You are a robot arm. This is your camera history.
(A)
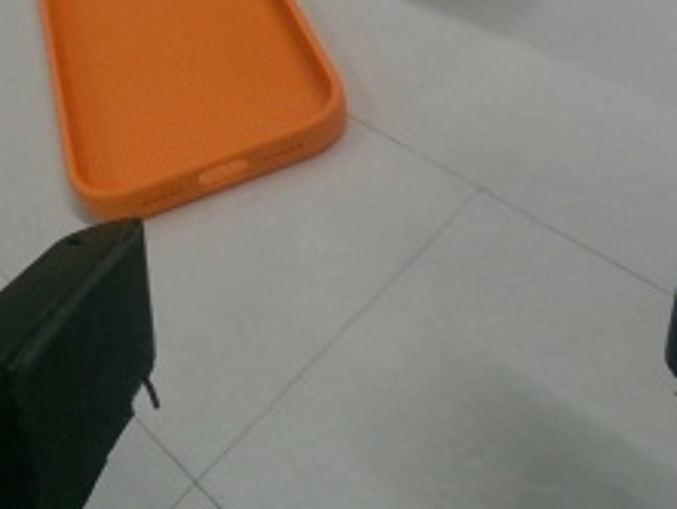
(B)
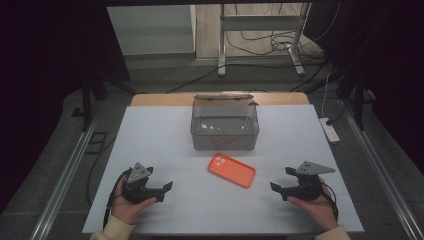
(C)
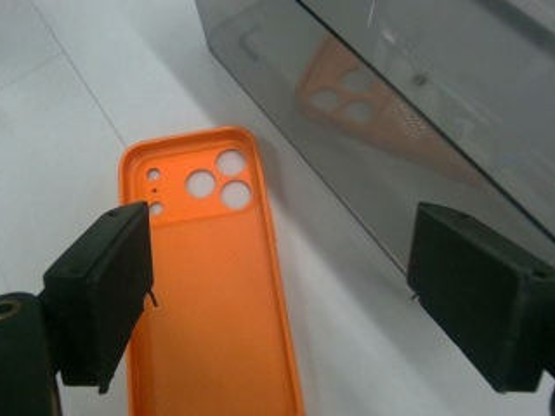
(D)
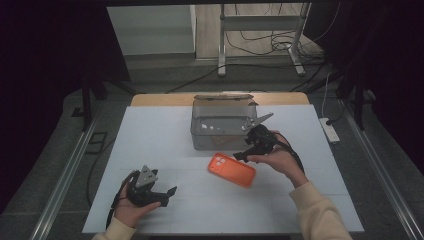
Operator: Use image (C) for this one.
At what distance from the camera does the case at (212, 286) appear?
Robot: 0.183 m
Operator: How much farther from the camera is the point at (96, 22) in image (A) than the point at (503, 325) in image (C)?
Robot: 0.146 m
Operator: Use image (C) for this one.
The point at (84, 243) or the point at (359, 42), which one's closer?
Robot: the point at (84, 243)
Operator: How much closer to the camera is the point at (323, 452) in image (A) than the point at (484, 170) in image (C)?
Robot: 0.066 m
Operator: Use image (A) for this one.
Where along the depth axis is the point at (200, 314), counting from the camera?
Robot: 0.156 m
